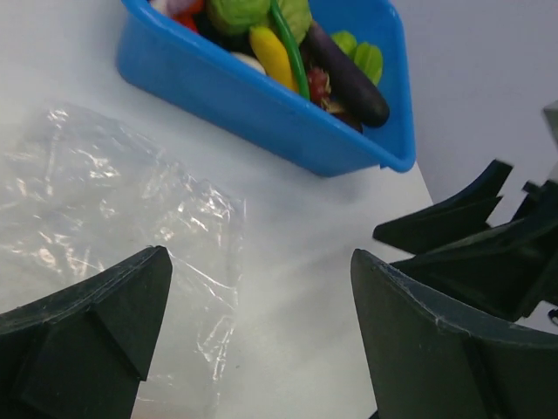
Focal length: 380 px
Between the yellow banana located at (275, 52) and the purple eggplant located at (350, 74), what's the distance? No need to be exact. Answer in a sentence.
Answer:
The direct distance between the yellow banana located at (275, 52) and the purple eggplant located at (350, 74) works out to 120 millimeters.
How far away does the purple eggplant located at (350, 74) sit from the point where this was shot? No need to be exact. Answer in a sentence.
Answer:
The purple eggplant located at (350, 74) sits 526 millimeters from the camera.
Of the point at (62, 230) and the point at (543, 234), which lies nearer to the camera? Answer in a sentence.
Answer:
Of the point at (62, 230) and the point at (543, 234), the one in front from the camera's view is the point at (543, 234).
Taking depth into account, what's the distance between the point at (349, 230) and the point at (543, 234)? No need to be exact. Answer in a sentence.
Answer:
A string stretched from the point at (349, 230) to the point at (543, 234) would measure 352 millimeters.
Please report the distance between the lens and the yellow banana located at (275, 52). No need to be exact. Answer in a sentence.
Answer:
From the lens, the yellow banana located at (275, 52) is about 463 millimeters away.
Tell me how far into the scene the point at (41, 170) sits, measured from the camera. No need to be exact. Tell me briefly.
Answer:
The depth of the point at (41, 170) is 328 millimeters.
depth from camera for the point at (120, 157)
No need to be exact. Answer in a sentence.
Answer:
Relative to the camera, the point at (120, 157) sits at a depth of 378 millimeters.
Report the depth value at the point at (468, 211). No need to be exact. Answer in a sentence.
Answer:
Seen from the camera, the point at (468, 211) lies at a depth of 313 millimeters.
